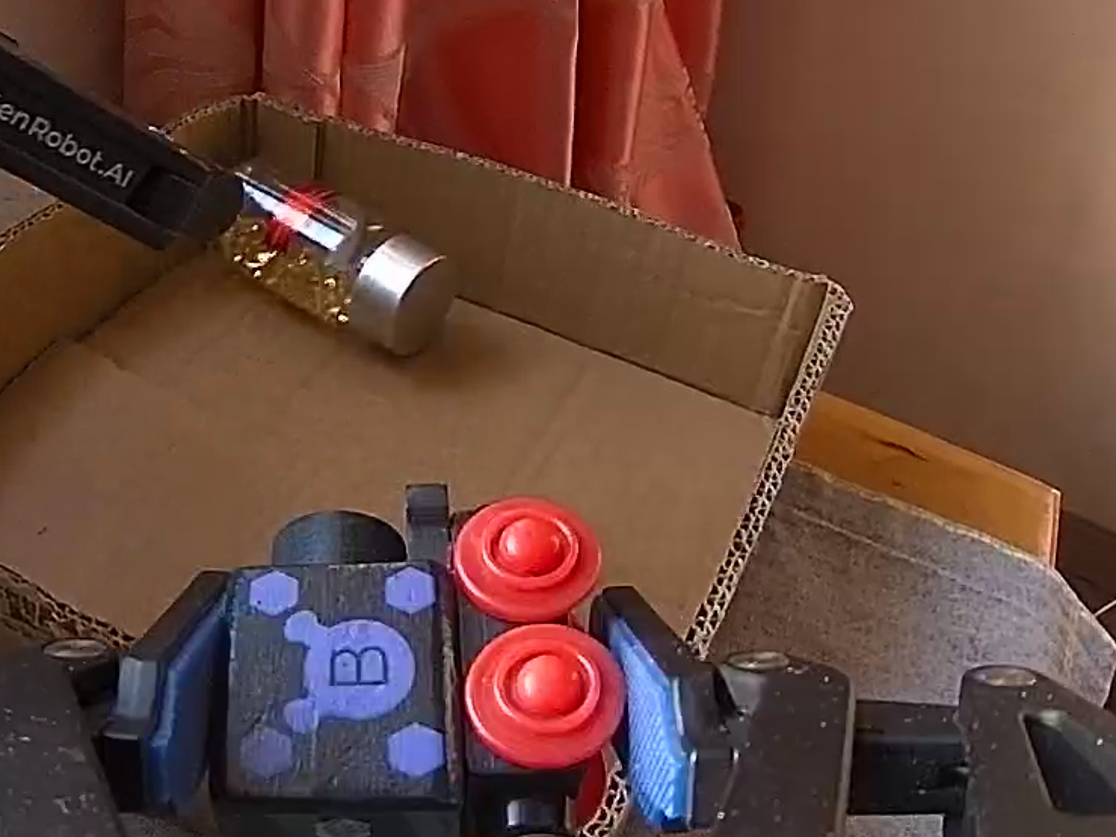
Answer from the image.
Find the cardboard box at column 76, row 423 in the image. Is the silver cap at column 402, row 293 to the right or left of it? right
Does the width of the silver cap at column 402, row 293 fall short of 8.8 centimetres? yes
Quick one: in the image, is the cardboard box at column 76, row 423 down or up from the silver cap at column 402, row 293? down
